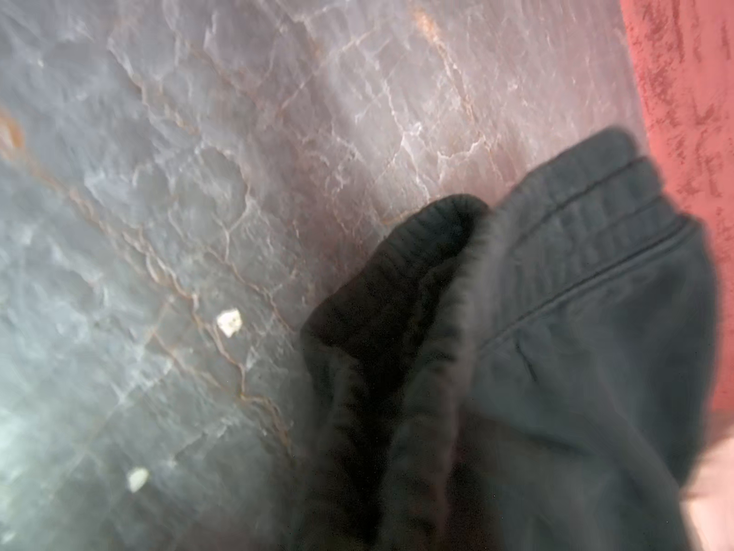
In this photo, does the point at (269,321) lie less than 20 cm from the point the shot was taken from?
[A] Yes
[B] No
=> A
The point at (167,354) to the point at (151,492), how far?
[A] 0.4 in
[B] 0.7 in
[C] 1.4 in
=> C
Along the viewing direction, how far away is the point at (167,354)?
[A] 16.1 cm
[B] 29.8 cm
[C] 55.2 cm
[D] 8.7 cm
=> D
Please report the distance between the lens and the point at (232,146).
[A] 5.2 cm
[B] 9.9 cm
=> B
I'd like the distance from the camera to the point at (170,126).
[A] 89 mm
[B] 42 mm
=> A
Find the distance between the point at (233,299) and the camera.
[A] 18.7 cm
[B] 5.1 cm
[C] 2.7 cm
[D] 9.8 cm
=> D
